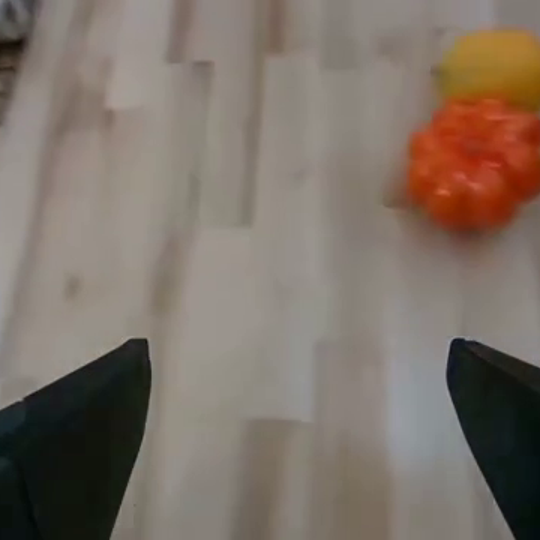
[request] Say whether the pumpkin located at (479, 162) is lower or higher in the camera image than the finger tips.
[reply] Higher.
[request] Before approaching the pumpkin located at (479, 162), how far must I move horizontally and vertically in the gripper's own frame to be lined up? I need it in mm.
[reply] Right 111mm, up 22mm.
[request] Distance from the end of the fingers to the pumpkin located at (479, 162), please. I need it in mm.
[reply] 207mm.
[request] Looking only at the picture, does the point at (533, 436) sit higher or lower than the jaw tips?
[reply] Lower.
